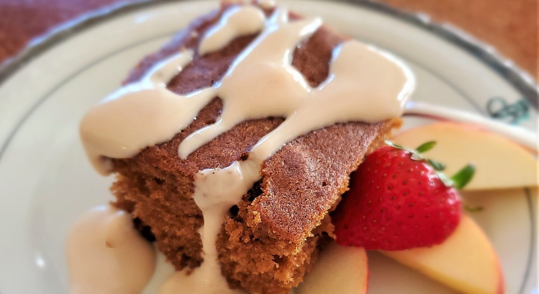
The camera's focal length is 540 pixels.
Find the distance between the red strawberry half and the camera. (Unit: metres)
=> 0.136
With the gripper opened to 0.06m, will the red strawberry half fit between the fingers? (yes/no)
=> Yes.
